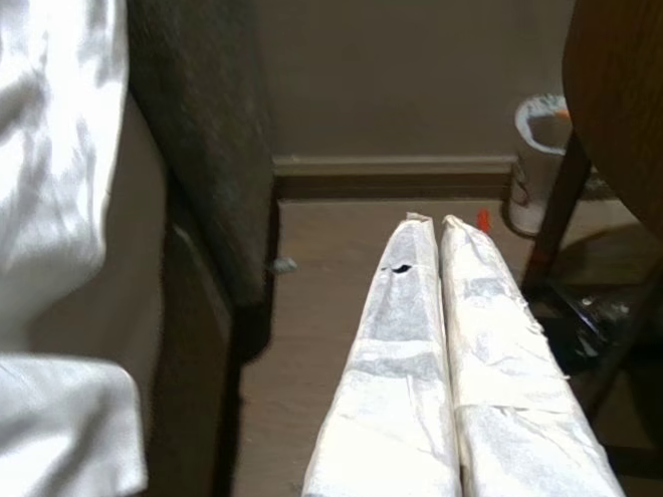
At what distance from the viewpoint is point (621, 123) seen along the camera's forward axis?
364 millimetres

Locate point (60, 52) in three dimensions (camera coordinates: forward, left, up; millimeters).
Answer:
(330, 131, 95)

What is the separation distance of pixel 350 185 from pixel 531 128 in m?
0.295

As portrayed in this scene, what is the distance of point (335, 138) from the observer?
0.944m

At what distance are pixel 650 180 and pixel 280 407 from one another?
584 mm

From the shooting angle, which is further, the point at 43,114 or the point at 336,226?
the point at 336,226

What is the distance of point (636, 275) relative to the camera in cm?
89.3

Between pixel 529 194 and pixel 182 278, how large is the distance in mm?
534

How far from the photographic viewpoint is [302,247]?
3.255ft

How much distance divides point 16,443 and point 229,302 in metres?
0.512

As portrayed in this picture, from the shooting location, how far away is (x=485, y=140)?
0.935 meters

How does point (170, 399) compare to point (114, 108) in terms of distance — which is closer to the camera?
point (114, 108)

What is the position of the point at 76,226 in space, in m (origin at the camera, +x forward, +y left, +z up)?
(0.296, 0.112, 0.009)

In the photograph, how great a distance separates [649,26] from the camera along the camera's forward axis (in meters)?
0.314

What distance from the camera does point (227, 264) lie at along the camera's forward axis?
68.4cm

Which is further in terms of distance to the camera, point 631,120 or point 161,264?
point 161,264

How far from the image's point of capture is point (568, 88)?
0.435m

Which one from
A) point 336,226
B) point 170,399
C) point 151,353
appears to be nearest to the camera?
point 151,353

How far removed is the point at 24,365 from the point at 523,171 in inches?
29.27

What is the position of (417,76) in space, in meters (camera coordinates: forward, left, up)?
(0.837, -0.113, 0.220)

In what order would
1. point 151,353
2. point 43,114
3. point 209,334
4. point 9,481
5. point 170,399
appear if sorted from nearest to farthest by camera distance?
point 9,481
point 43,114
point 151,353
point 170,399
point 209,334

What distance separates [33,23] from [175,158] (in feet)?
0.692

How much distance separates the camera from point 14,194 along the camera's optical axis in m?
0.272
